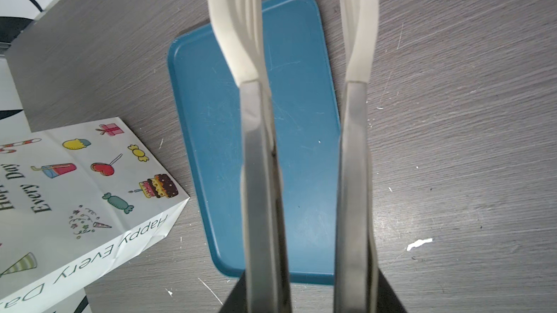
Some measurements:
the blue tray at (296, 56) fingertip range: 26.3 centimetres
